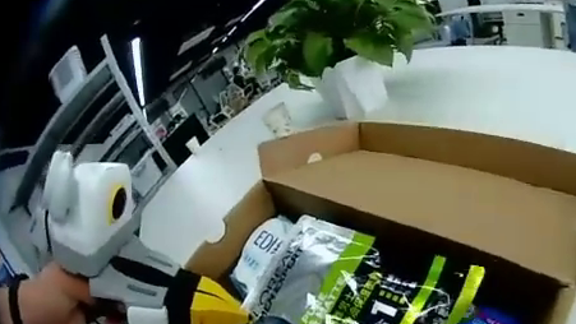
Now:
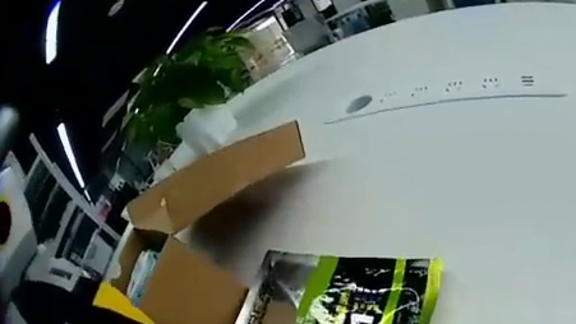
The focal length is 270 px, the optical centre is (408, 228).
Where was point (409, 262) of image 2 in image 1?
moved
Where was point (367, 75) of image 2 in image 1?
out of view
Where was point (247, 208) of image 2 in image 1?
hidden
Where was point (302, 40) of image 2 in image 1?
hidden
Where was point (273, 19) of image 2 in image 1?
out of view
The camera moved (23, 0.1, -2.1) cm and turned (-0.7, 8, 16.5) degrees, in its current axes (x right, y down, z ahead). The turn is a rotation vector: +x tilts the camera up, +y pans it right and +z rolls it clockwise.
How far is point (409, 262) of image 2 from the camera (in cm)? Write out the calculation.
Same point in image 1: it moved, so can't triangulate
Estimated depth ~ 16.2 cm
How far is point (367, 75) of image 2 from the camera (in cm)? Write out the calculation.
Same point in image 1: out of view, so can't triangulate
Estimated depth ~ 39.5 cm
